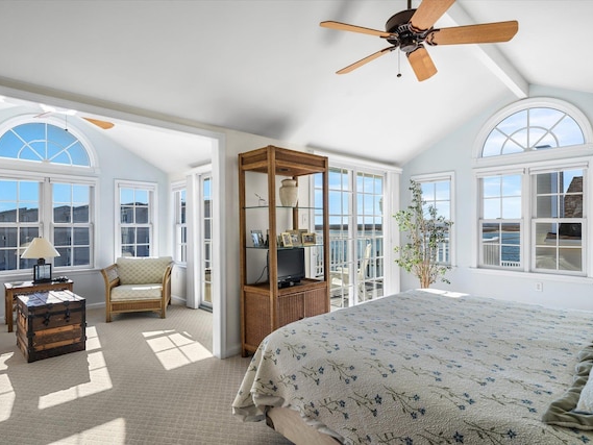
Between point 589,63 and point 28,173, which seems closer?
point 589,63

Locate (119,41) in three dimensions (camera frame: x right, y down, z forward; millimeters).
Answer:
(-1230, -1258, 2435)

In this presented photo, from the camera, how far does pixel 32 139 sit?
522 cm

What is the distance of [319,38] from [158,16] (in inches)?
49.8

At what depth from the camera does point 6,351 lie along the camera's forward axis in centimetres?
377

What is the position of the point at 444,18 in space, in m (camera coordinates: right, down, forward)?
(1.24, -1.72, 2.96)

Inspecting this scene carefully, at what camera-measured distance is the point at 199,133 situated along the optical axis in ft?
11.5

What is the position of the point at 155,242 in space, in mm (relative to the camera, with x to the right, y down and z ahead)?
(-2595, 364, 6472)

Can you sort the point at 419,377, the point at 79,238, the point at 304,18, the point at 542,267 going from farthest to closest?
the point at 79,238, the point at 542,267, the point at 304,18, the point at 419,377

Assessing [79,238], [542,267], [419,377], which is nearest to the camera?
[419,377]

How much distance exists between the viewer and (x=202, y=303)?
5798 mm

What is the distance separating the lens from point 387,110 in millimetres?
4428

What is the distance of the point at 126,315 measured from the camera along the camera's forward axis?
209 inches

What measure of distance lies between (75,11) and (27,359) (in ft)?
10.7

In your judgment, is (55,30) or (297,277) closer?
(55,30)

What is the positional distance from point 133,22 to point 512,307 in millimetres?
3399

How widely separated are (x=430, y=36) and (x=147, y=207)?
221 inches

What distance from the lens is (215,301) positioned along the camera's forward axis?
3.67 metres

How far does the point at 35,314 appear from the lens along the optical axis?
3.53m

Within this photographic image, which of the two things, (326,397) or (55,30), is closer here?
(326,397)

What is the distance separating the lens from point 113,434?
2.31m

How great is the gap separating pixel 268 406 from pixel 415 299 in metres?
1.55

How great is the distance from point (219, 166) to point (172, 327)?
2.40 meters
